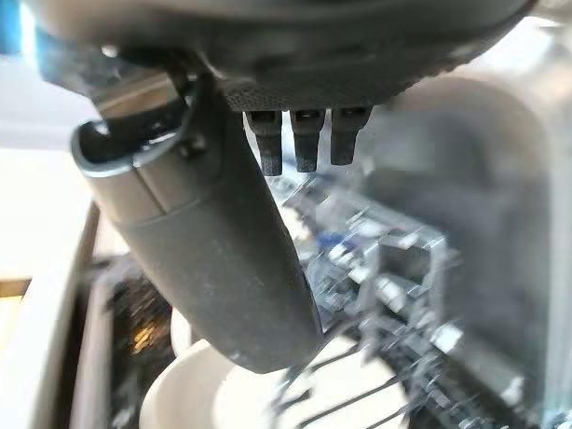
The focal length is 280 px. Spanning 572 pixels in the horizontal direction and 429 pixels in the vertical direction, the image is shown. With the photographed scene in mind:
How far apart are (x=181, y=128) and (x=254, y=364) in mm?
72

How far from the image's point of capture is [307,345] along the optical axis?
0.292 ft

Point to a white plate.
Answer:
[197, 393]

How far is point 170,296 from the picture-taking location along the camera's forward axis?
6.9cm

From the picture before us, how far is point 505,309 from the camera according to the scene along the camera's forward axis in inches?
8.84

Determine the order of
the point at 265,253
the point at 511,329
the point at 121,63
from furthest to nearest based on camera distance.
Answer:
the point at 511,329
the point at 265,253
the point at 121,63

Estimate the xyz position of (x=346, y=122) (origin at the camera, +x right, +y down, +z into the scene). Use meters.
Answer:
(0.027, -0.042, 0.130)

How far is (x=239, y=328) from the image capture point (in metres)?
0.074

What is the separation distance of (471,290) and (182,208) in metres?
0.261

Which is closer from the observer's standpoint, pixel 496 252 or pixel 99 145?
pixel 99 145

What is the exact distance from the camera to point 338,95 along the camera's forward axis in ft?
0.211

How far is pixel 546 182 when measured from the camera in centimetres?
14.9

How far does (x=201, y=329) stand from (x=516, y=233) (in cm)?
20.0

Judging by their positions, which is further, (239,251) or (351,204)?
(351,204)

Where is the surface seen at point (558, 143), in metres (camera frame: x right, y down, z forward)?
(0.129, -0.034, 0.134)

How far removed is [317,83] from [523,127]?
0.458 ft

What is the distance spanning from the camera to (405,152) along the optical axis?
21.0 centimetres

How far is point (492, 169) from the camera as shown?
0.167 metres
